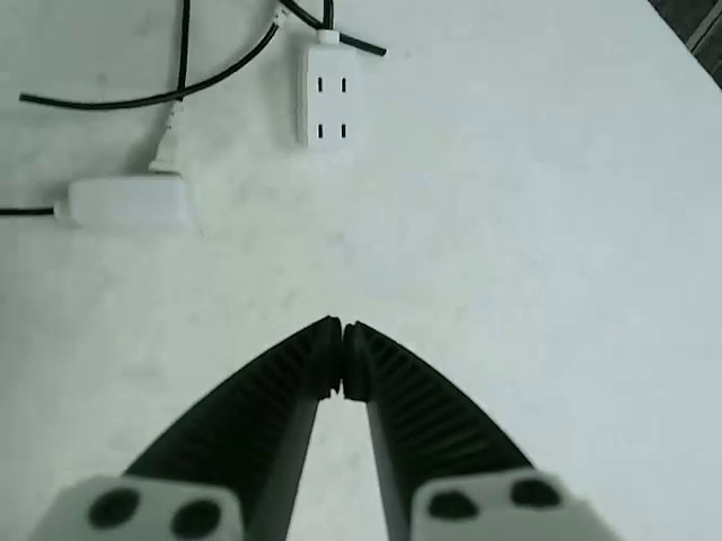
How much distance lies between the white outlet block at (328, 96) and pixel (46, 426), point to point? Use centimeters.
22.3cm
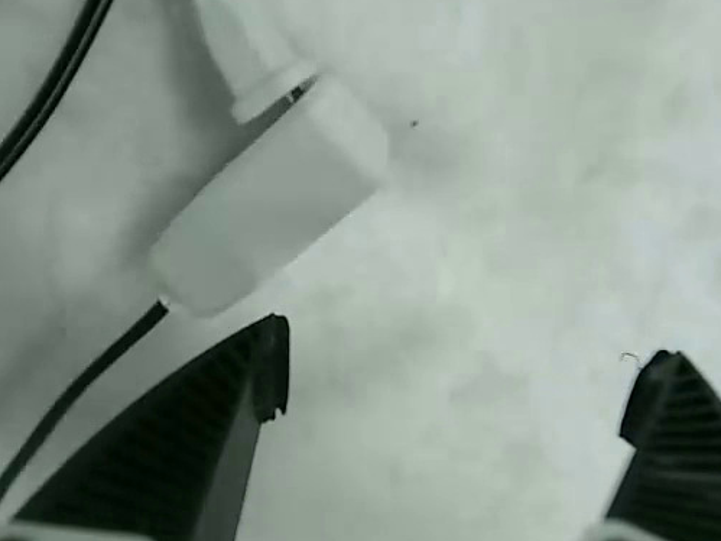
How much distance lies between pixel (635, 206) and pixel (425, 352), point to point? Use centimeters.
6.4cm
